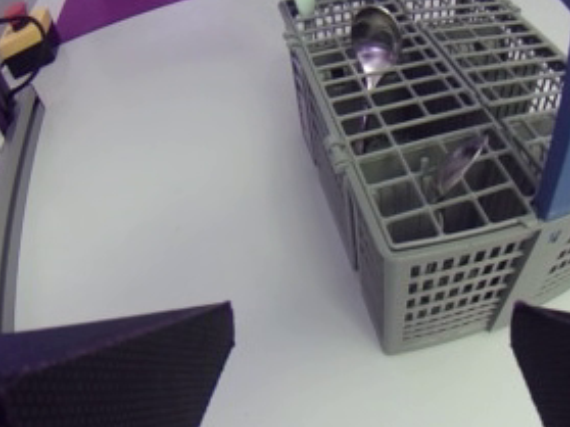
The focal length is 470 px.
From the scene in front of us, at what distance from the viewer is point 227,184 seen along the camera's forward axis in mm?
364

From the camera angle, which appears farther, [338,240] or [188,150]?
[188,150]

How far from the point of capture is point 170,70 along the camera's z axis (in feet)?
1.585

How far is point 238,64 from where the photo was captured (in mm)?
469

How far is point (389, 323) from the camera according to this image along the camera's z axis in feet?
0.712

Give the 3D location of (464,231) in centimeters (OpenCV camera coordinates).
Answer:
(7.2, 0.8, 17.7)

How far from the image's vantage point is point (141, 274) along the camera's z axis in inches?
12.77

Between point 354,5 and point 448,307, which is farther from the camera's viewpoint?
point 354,5

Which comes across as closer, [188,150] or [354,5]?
[354,5]

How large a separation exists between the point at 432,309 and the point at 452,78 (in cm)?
11.8

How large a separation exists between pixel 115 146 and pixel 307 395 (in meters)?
0.291

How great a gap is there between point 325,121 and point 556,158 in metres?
0.107

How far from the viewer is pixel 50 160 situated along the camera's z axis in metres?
0.425

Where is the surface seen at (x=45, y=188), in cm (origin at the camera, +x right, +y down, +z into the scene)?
(-22.9, -2.0, 40.0)

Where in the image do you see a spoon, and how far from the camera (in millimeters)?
(372, 39), 217 millimeters

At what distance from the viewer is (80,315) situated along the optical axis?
1.019 feet

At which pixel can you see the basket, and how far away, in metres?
[458, 180], 0.172 metres

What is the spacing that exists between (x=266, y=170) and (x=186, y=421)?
0.291 m

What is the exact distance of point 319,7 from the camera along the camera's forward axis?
11.29 inches
